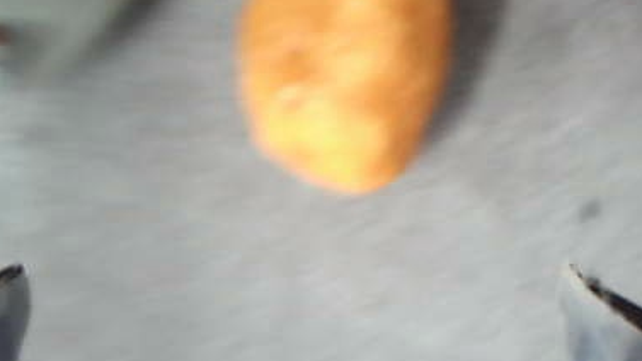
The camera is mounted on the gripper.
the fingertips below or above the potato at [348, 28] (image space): Below
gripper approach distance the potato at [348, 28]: 9 cm
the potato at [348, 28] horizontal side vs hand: Right
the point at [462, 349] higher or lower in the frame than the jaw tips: Lower
